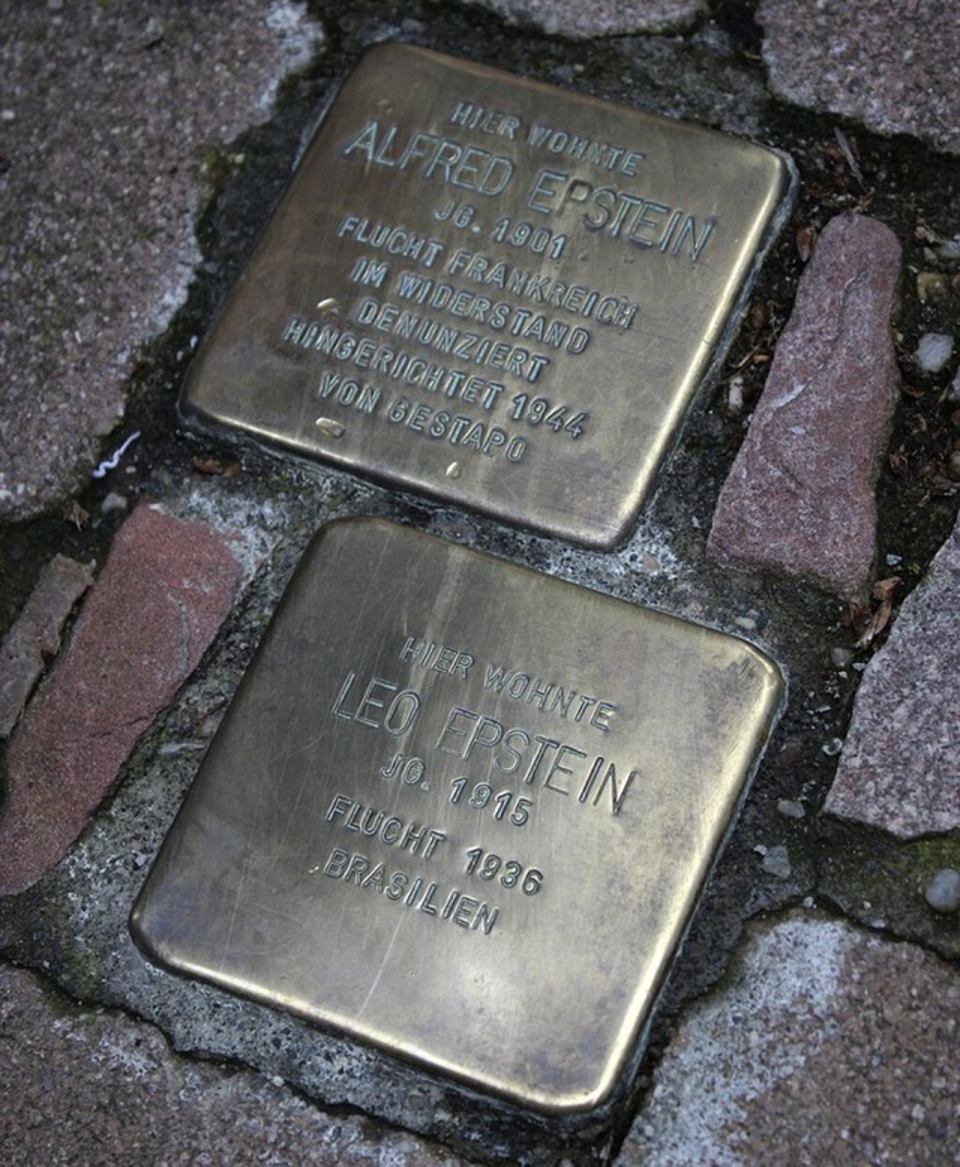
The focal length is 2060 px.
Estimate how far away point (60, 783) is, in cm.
41.6
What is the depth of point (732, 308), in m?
0.422
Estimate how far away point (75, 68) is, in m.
0.463
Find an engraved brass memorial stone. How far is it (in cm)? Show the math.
Position in the image: (461, 812)
Edges: (137, 929), (780, 695)
Size in pixels = √((780 - 137)² + (929 - 695)²) = 684 px
Actual size ≈ 13.0 cm
Depth = focal length × actual size / size in pixels = 2060 × 13.0 / 684 = 39.2 cm
